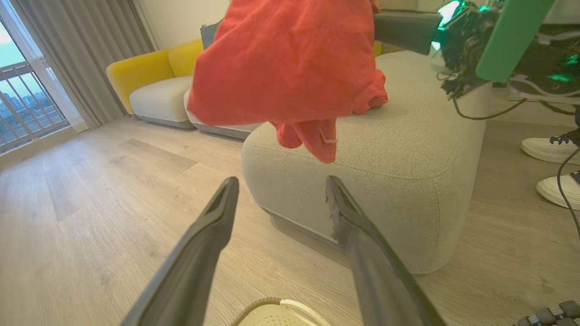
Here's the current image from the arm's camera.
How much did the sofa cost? Can't tell from the photo.
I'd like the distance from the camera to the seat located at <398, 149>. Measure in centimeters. 41.3
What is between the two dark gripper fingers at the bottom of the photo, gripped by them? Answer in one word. Nothing
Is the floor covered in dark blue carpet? No, the floor is light wood-look planks.
